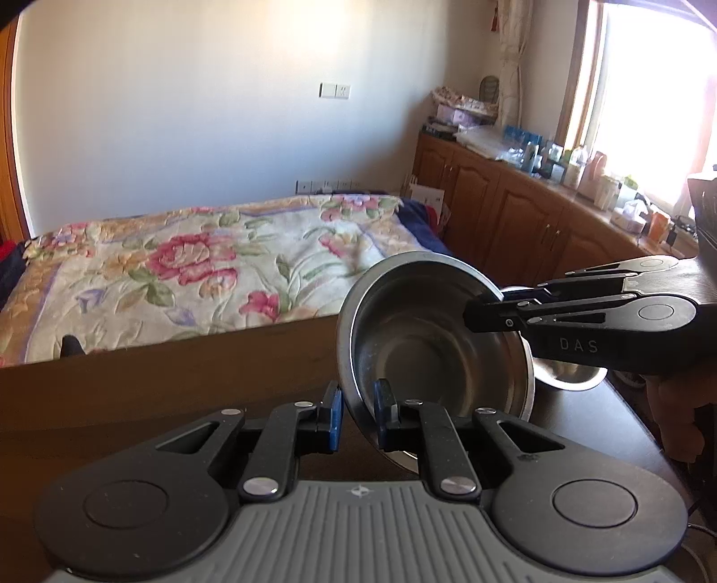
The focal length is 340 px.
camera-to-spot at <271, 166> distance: 1.70 metres
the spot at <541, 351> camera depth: 0.14 metres
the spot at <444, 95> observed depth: 1.64 metres
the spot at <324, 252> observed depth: 0.93 metres
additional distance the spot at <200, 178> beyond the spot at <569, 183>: 0.31 metres
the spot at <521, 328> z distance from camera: 0.17 metres
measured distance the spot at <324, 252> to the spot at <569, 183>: 1.21 metres
